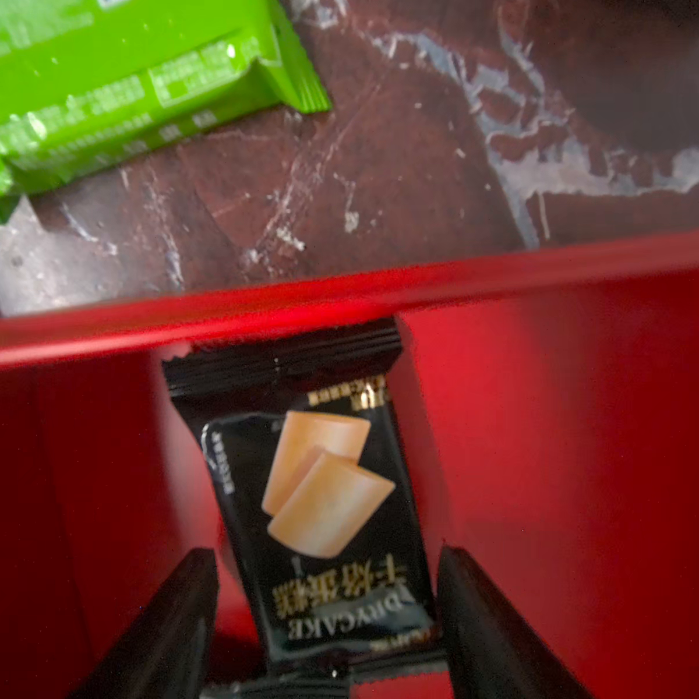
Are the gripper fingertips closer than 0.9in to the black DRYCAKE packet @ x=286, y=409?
nope
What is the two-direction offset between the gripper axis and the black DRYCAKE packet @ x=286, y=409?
0.4in to the left, then 1.5in up
